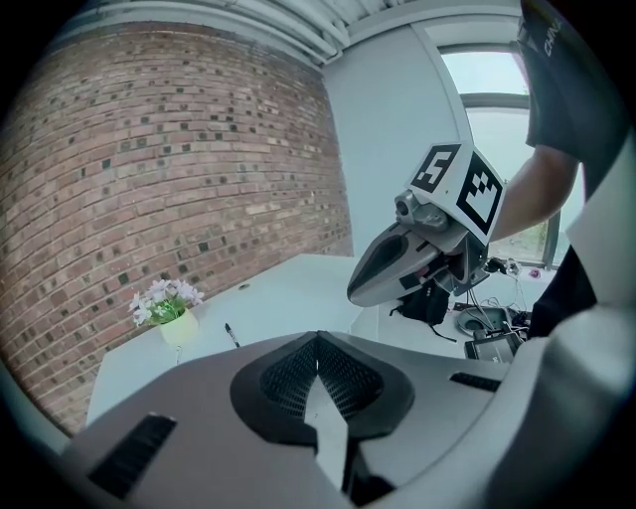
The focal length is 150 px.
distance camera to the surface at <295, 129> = 3.0 ft.
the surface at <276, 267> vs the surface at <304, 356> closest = The surface at <304, 356>.
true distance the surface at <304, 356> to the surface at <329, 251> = 4.1 ft.
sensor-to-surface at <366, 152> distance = 4.1 ft.
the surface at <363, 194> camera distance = 4.7 ft.
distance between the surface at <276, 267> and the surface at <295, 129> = 3.3 ft.
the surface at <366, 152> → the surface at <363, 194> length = 1.4 ft.
